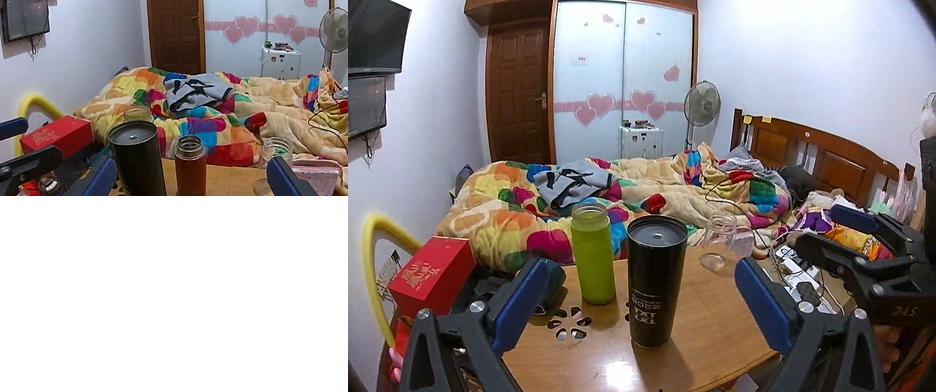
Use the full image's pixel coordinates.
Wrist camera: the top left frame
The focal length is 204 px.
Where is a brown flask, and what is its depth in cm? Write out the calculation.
Pixel: (190, 167)
Endpoints: (175, 170), (206, 169)
Size in pixels = √((206 - 175)² + (170 - 169)²) = 31 px
Actual size ≈ 5.9 cm
Distance = focal length × actual size / size in pixels = 204 × 5.9 / 31 = 38.8 cm
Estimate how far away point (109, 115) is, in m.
0.778
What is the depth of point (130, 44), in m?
2.632
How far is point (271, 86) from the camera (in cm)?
115.1
